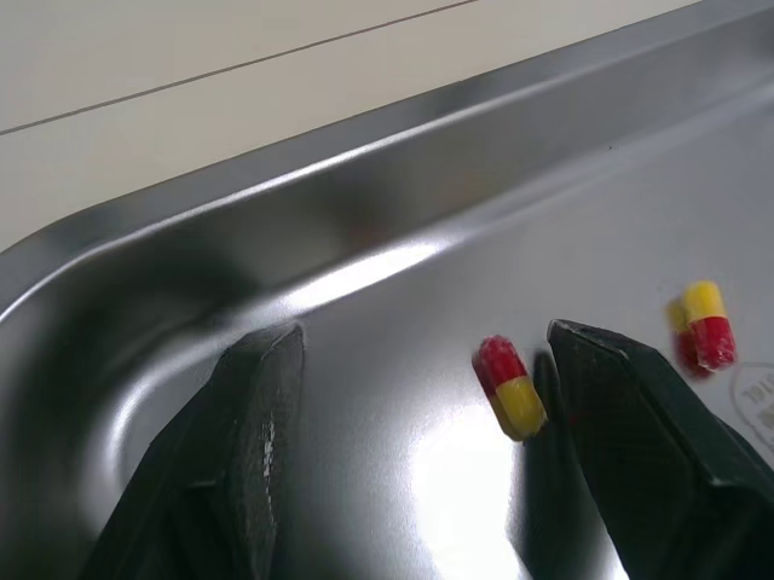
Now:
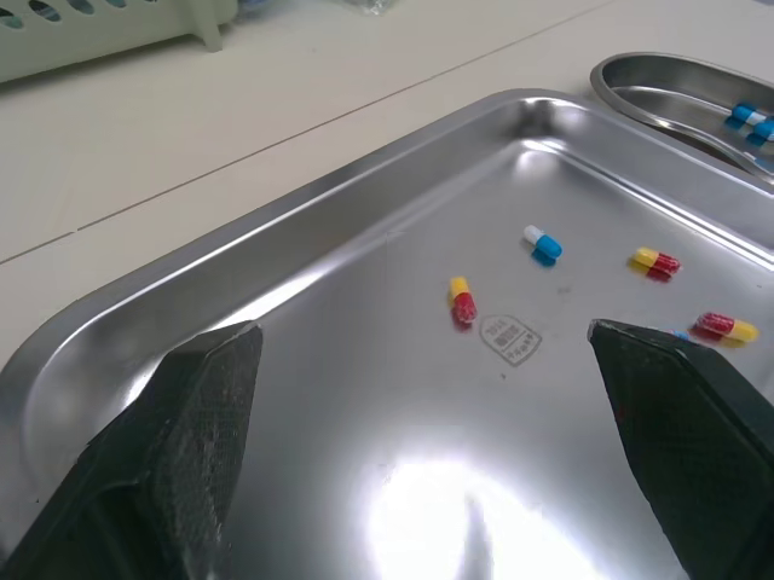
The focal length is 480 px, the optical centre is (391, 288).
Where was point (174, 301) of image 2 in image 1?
[210, 251]
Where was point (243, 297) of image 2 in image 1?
[323, 260]
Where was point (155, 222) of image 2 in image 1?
[220, 114]
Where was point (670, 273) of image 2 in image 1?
out of view
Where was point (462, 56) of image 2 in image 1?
out of view
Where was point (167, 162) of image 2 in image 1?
[256, 29]
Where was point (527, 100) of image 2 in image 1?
out of view
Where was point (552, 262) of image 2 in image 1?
out of view
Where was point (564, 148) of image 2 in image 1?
out of view
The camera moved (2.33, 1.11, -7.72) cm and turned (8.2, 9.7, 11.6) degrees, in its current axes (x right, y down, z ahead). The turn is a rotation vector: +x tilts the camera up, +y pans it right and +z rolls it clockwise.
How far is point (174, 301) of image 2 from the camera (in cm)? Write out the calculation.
In image 1: (210, 251)
Lens distortion: small
Corrected for the turn = (210, 251) rotated by (-8.2, -9.7, -11.6) degrees = (112, 369)
Parallax in y = 369 - 301 = 68 px
Pixels from centre = 369 - 288 = 81 px
Depth = (focal length × move down - pixels from centre × move ahead) / parallax = (480 × 1.11 - 81 × (-7.72)) / 68 = (532.8 - (-625.32)) / 68 = 1158.12 / 68 = 17.0 cm
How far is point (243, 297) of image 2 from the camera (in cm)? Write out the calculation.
In image 1: (323, 260)
Lens distortion: small
Corrected for the turn = (323, 260) rotated by (-8.2, -9.7, -11.6) degrees = (240, 352)
Parallax in y = 352 - 297 = 55 px
Pixels from centre = 352 - 288 = 64 px
Depth = (focal length × move down - pixels from centre × move ahead) / parallax = (480 × 1.11 - 64 × (-7.72)) / 55 = (532.8 - (-494.08)) / 55 = 1026.88 / 55 = 18.7 cm
